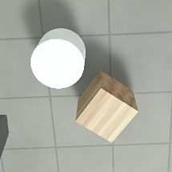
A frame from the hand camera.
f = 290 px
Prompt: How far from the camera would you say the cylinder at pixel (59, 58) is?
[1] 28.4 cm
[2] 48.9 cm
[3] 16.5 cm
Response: [3] 16.5 cm

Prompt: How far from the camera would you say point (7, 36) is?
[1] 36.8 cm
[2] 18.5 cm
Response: [2] 18.5 cm

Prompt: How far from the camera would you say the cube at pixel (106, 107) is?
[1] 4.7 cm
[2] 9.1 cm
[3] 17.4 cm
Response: [3] 17.4 cm

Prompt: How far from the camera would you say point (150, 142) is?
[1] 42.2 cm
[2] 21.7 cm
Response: [2] 21.7 cm

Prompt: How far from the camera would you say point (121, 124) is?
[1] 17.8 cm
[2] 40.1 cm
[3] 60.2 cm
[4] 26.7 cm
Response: [1] 17.8 cm

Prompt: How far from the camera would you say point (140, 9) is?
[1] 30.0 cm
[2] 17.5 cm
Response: [2] 17.5 cm

